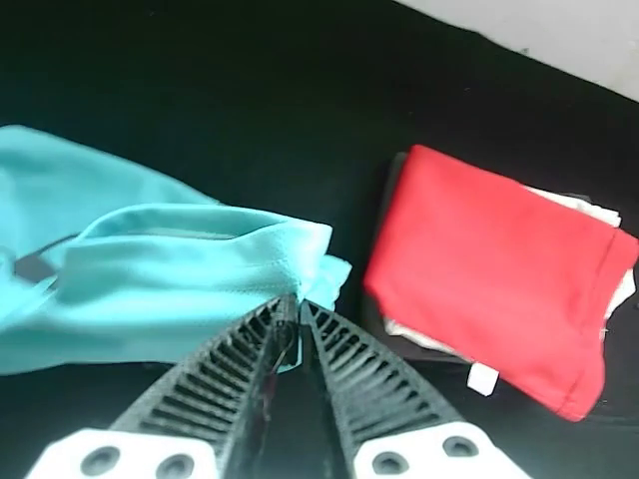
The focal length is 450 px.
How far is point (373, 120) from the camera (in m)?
0.38
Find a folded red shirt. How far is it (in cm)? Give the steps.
Pixel: (489, 269)
Edges: (375, 244), (606, 321)
Span in the image = sqrt((606 - 375)^2 + (321 - 244)^2) = 243 px
Actual span ≈ 17.0 cm
Distance from the camera = focal length * actual span / span in the image = 450 * 17.0 / 243 = 31.5 cm
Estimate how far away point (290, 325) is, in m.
0.12
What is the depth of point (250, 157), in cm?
34.7
